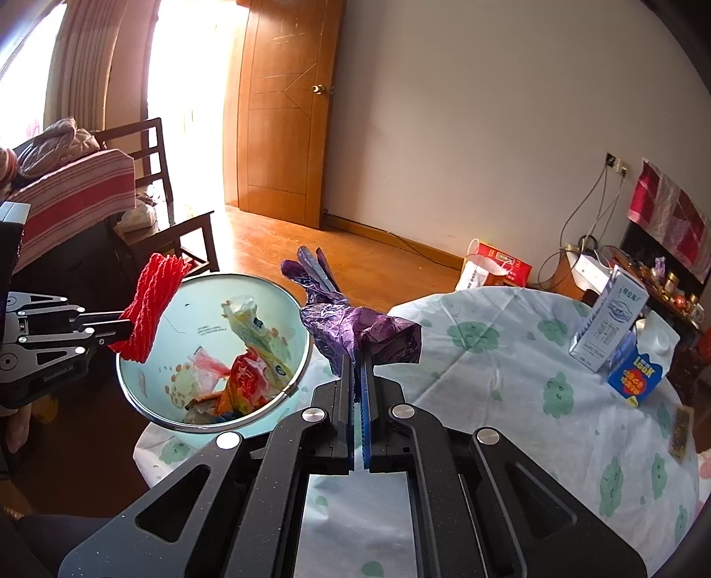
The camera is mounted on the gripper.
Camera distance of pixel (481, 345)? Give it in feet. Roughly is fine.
1
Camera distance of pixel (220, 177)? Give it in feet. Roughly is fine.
7
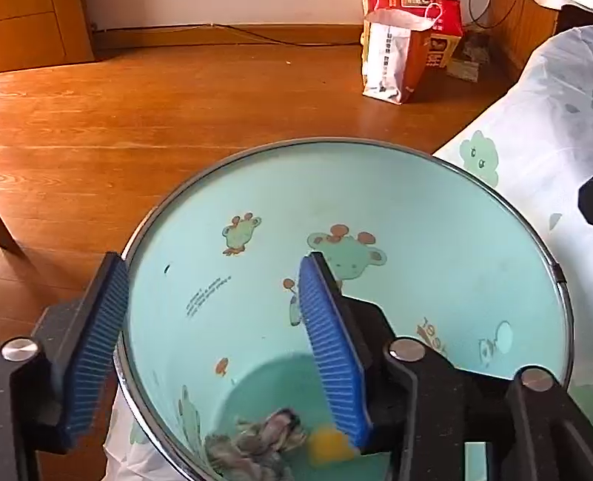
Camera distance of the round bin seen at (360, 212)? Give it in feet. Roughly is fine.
1
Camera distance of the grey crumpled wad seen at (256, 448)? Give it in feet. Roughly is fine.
1
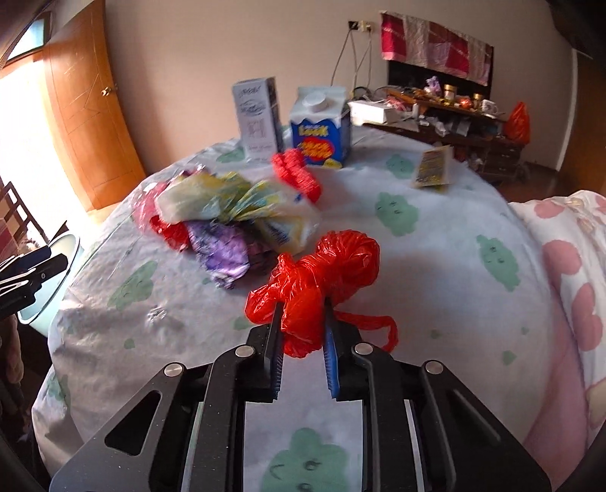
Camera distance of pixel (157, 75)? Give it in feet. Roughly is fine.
4
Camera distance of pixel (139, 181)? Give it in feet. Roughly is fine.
5
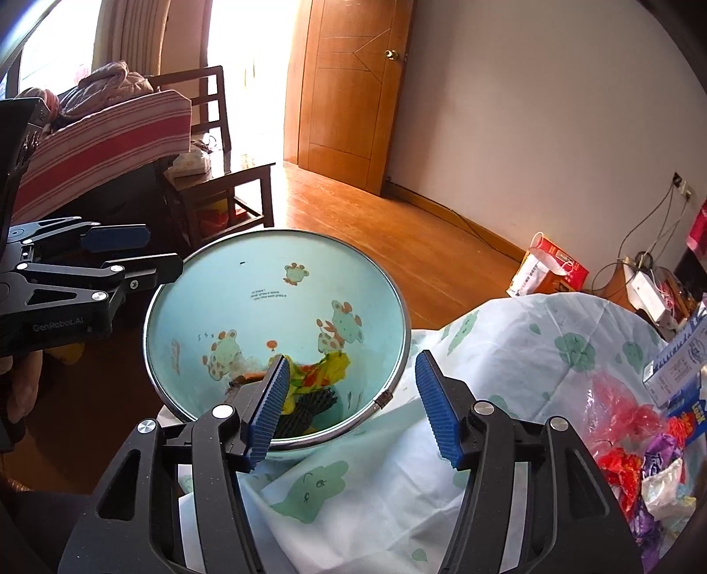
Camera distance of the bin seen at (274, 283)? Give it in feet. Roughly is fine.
1
